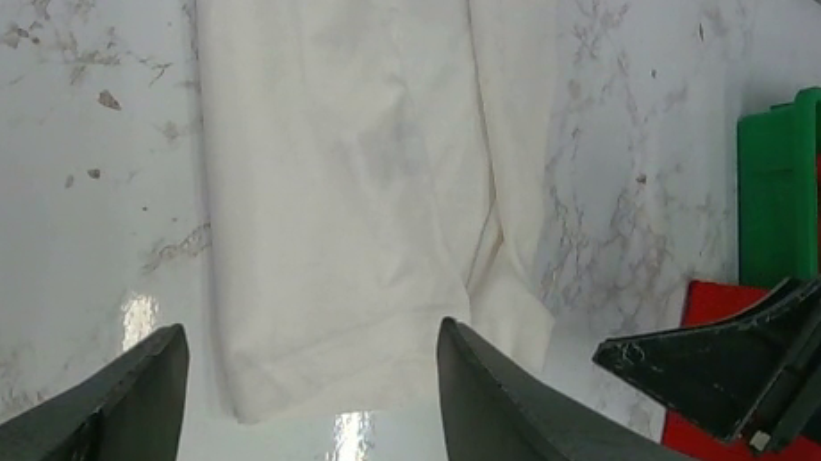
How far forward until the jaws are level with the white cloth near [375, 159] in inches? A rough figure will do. 8
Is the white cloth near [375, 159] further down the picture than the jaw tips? no
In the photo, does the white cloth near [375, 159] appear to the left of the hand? no
